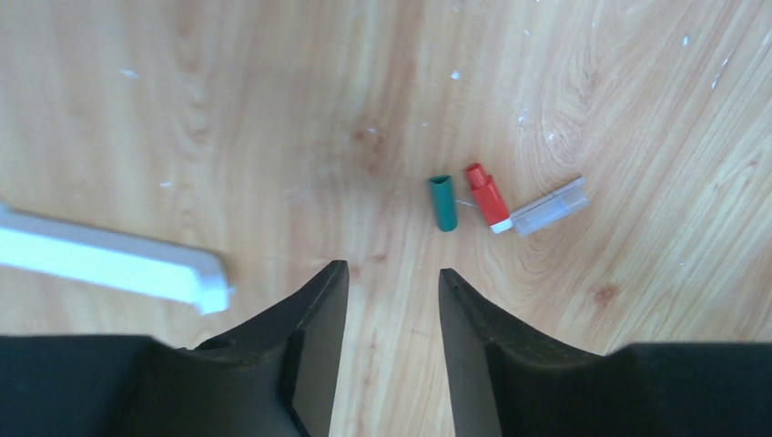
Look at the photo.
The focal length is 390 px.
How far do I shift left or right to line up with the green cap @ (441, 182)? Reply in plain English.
Maybe 2.6 centimeters to the right.
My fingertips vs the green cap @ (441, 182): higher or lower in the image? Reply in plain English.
The fingertips are lower in the image.
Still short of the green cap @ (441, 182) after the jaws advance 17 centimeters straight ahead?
Nope.
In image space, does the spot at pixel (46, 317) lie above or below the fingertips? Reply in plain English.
In the frame, the spot at pixel (46, 317) is below the fingertips.
